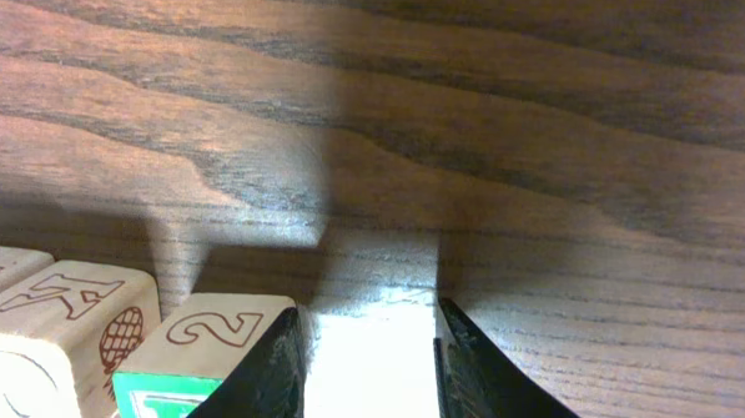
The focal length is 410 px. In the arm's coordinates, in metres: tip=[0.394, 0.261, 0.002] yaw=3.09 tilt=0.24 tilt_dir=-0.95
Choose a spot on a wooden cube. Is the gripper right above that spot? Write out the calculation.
Wooden cube: at (55, 331)
Going straight down, the gripper lands at: (362, 320)
Offset right in the image ≈ -0.061 m
Offset up in the image ≈ 0.009 m (as if seen from straight overhead; perspective puts the point's pixel below the landing spot)
Image right, in the arm's axes = (cos(yaw), sin(yaw)) = (cos(3.09), sin(3.09)) = (-0.999, 0.052)
Image up, in the arm's axes = (-sin(yaw), cos(yaw)) = (-0.052, -0.999)
Move = offset right × image right + offset up × image up = -0.061 × (-0.999, 0.052) + 0.009 × (-0.052, -0.999) = (0.060, -0.012) m
Target = tip + move = (0.394, 0.261) + (0.060, -0.012) = (0.454, 0.249) m
Length of the move = √(0.060² + (-0.012)²) = 0.061 m
Lined up (within 0.02 m)? 0.061 ≥ 0.02, so no
